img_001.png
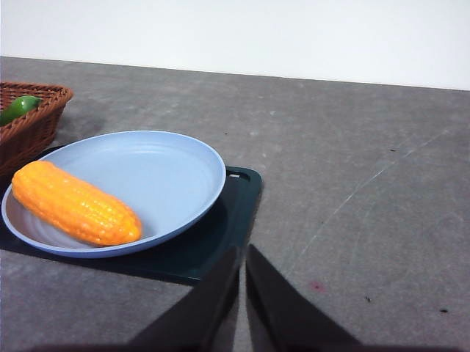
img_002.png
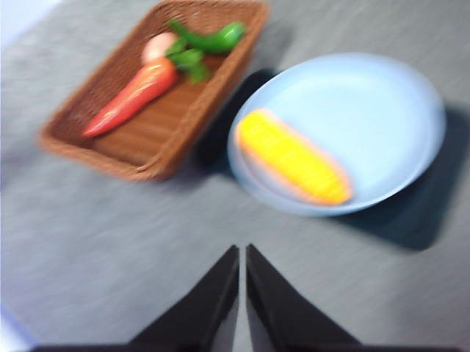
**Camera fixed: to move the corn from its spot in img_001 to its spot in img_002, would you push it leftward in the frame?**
No

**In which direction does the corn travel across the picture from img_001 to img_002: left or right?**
Right

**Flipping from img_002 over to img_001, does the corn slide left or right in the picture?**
Left

